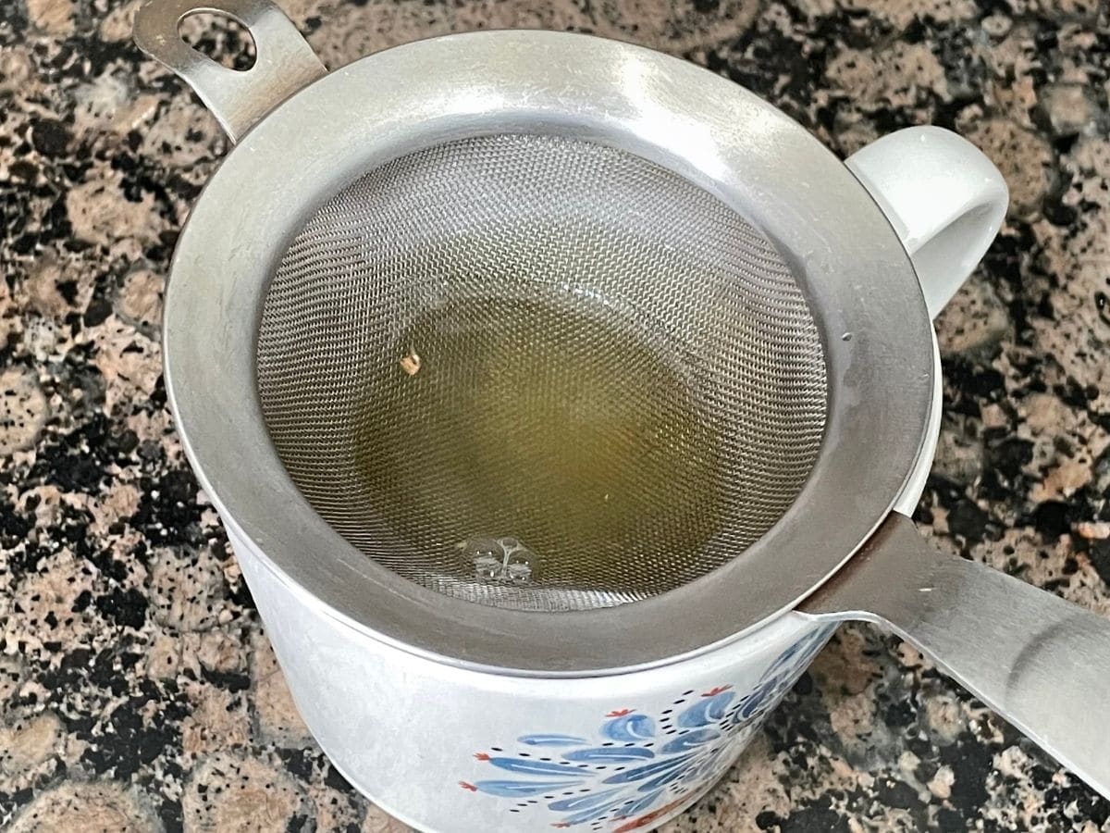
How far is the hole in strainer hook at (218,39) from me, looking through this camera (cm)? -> 28.6 cm
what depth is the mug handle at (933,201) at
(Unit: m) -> 0.216 m
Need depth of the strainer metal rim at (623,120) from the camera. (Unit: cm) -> 22.1 cm
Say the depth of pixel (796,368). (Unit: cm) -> 21.7 cm
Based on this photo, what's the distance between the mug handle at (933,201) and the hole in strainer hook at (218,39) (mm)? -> 117 mm
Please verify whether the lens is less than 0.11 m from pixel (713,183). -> no
